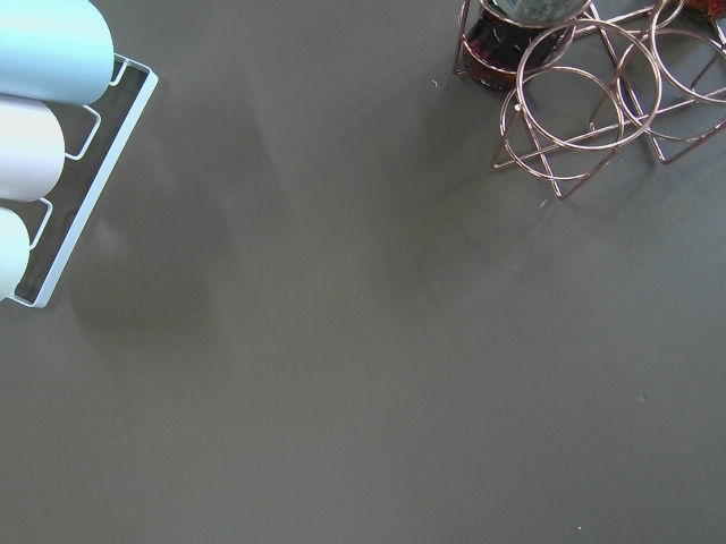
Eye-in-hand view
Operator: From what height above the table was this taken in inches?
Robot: About 17.0 in.
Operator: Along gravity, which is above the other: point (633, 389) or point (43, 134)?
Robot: Point (43, 134).
